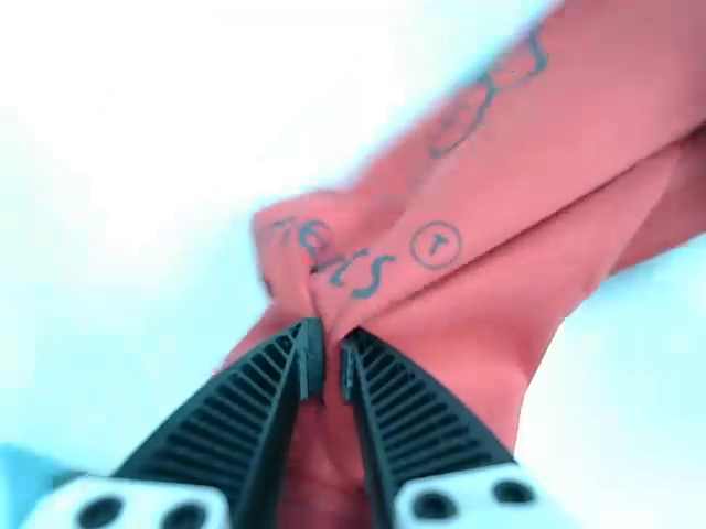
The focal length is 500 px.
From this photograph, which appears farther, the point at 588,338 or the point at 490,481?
the point at 588,338

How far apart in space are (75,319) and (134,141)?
90 millimetres

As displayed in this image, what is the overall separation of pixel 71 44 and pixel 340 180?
4.67 inches

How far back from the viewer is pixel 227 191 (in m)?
0.21

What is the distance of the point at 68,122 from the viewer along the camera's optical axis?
0.681 ft

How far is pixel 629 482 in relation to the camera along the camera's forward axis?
233 millimetres

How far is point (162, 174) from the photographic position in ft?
0.69

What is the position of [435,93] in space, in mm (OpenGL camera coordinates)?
(35, 62, -190)

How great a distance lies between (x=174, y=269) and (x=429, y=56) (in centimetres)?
13.8

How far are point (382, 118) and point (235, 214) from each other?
0.07 m

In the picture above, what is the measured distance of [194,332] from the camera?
0.765ft

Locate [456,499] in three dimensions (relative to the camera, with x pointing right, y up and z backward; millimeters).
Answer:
(16, -34, -71)

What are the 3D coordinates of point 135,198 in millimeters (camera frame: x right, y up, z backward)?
(-88, 25, -215)

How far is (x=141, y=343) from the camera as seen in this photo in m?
0.24

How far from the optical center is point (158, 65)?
0.20 metres

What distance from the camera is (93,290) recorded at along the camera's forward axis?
23.0cm

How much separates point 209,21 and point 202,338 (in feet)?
0.44

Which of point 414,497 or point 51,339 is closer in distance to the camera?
point 414,497

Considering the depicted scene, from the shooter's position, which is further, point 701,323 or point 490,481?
point 701,323

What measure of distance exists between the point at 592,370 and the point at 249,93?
186mm

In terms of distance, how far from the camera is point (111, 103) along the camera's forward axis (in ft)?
0.67
